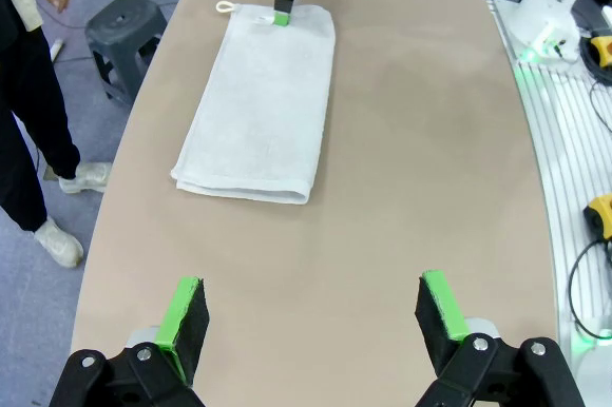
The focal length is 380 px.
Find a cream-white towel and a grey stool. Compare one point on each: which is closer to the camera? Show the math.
Cream-white towel: at (252, 144), depth: about 49.0 cm
Grey stool: at (123, 34), depth: about 122.4 cm
Compare the depths: 49.0 < 122.4
Closer: cream-white towel
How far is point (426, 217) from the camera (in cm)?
45.5
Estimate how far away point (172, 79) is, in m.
0.539
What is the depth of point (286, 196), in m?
0.460
